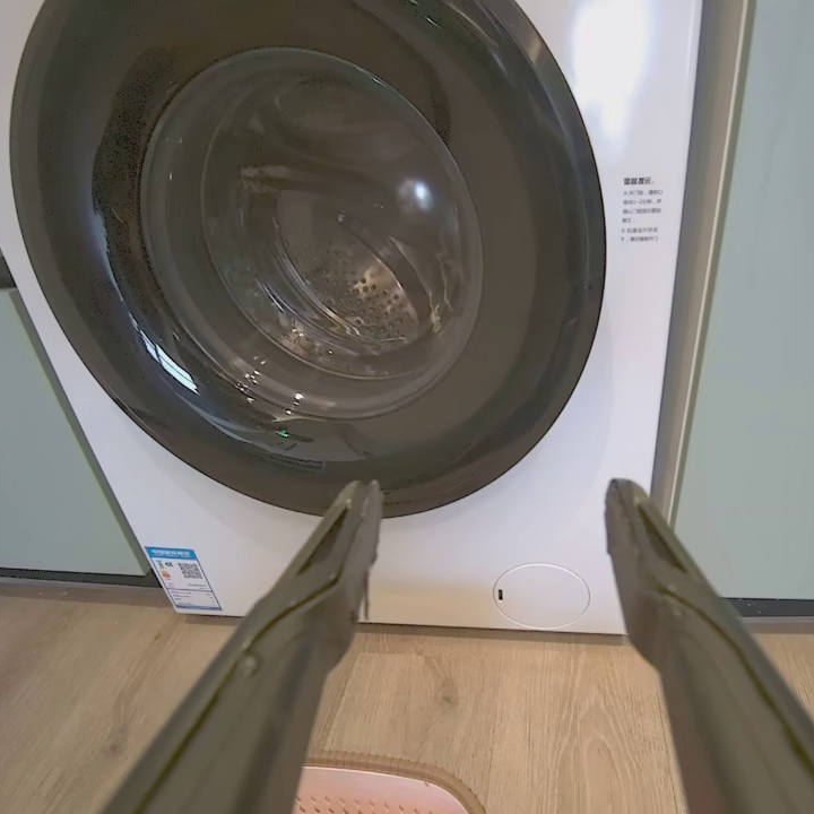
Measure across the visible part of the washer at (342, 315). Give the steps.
Real span ≈ 60.2 cm
Edges: (29, 315), (668, 315)
Span in pixels = 668 − 29 = 639 px
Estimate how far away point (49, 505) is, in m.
0.68
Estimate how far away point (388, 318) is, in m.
0.52
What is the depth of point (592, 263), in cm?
42.4
